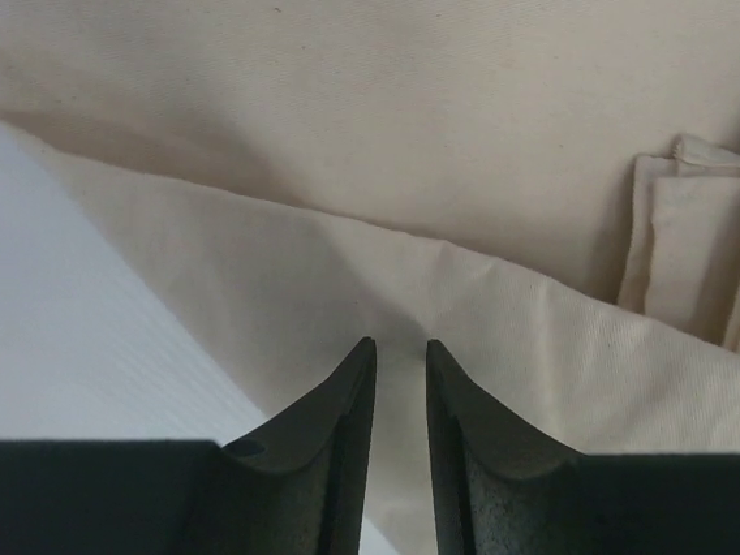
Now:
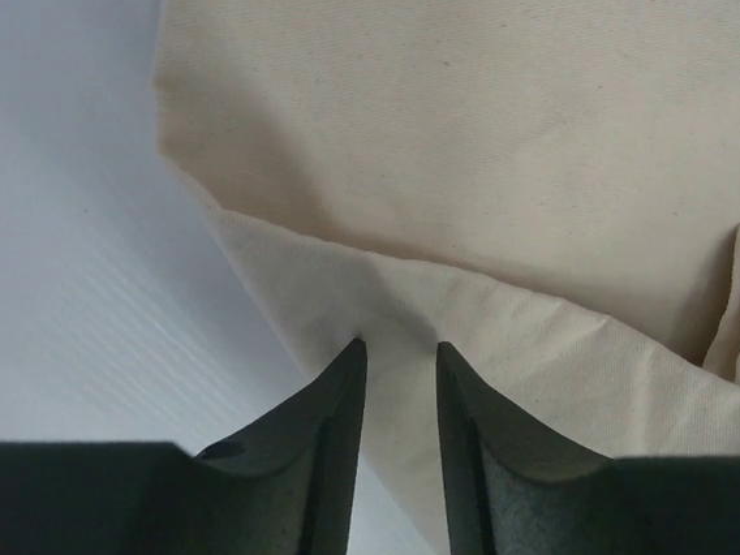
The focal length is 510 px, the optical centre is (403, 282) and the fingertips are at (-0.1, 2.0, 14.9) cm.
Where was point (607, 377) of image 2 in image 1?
[507, 321]
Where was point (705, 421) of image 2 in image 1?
[612, 358]
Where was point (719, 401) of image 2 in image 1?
[623, 335]
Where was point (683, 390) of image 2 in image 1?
[584, 326]
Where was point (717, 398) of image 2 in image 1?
[619, 331]
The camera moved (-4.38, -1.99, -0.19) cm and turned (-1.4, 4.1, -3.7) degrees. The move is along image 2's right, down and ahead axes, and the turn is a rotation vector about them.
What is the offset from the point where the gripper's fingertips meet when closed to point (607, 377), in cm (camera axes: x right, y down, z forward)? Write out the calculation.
Same point in image 1: (507, 321)
Lens distortion: small
With the camera's turn undone = (507, 321) rotated by (1.4, -4.1, 3.7) degrees = (467, 313)
Shift in x = 467 - 607 = -140 px
Pixels from centre = 467 - 403 = 64 px
Depth = (focal length × move right - pixels from centre × move ahead) / shift = (510 × (-4.38) - 64 × (-0.19)) / (-140) = (-2233.8 - (-12.16)) / (-140) = -2221.64 / (-140) = 15.9 cm
Right of the camera = (x - centre x) × depth / focal length = (607 - 403) × 15.9 / 510 = 6.4 cm
Down from the camera = (y - centre y) × depth / focal length = (377 - 282) × 15.9 / 510 = 3.0 cm
Offset = (right, down, depth) - fingertips = (6.4, 3.0, 15.9) - (-0.1, 2.0, 14.9) = (6.5, 1.0, 1.0) cm
If I closed now, would that point be between the fingertips? no
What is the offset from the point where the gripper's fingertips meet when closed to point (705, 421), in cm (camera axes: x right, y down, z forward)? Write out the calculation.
Same point in image 1: (612, 358)
Lens distortion: small
With the camera's turn undone = (612, 358) rotated by (1.4, -4.1, 3.7) degrees = (565, 355)
Shift in x = 565 - 705 = -140 px
Pixels from centre = 565 - 403 = 162 px
Depth = (focal length × move right - pixels from centre × move ahead) / shift = (510 × (-4.38) - 162 × (-0.19)) / (-140) = (-2233.8 - (-30.78)) / (-140) = -2203.02 / (-140) = 15.7 cm
Right of the camera = (x - centre x) × depth / focal length = (705 - 403) × 15.7 / 510 = 9.3 cm
Down from the camera = (y - centre y) × depth / focal length = (421 - 282) × 15.7 / 510 = 4.3 cm
Offset = (right, down, depth) - fingertips = (9.3, 4.3, 15.7) - (-0.1, 2.0, 14.9) = (9.4, 2.3, 0.8) cm
If I closed now, would that point be between the fingertips? no
